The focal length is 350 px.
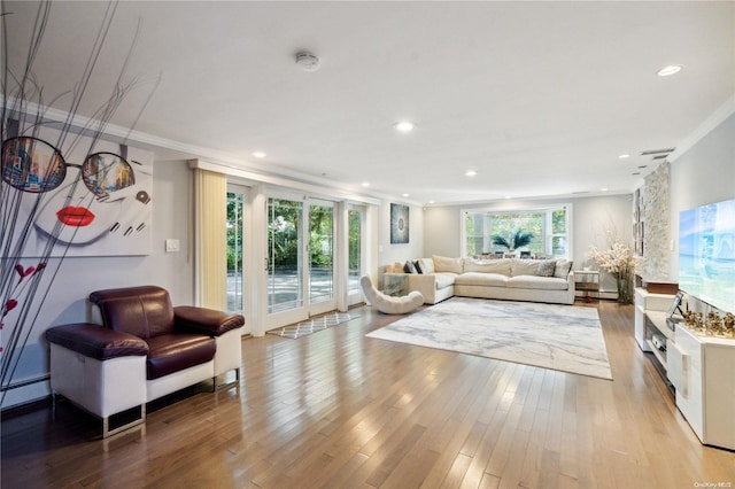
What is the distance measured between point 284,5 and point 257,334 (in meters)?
3.91

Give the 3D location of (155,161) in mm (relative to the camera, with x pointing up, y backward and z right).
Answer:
(830, -3482, -2113)

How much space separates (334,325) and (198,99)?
351 cm

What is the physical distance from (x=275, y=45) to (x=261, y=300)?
135 inches

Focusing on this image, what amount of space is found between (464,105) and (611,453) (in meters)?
2.44

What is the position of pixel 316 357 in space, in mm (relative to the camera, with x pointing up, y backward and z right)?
(-1203, -3715, -544)

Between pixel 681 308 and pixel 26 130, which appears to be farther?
pixel 681 308

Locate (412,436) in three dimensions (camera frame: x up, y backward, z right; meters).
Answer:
(-1.23, -2.22, 0.29)

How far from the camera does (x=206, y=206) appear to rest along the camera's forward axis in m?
3.83

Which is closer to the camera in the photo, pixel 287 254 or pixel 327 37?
pixel 327 37

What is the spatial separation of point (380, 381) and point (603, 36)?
2833 millimetres

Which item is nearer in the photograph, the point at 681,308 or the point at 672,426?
the point at 672,426

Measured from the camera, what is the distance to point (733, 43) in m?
1.82

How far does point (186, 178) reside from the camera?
3754 millimetres

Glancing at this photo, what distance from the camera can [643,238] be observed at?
5570 millimetres

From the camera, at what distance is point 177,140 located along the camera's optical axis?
350cm

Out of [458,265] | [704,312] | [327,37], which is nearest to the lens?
[327,37]

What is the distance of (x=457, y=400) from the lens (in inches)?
108

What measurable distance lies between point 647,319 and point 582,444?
2.35m

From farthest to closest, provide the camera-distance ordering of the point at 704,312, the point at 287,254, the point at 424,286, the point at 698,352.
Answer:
the point at 424,286 > the point at 287,254 > the point at 704,312 > the point at 698,352

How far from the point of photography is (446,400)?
2.74 m

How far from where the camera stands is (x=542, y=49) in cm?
187

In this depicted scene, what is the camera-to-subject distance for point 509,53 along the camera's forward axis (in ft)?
6.25
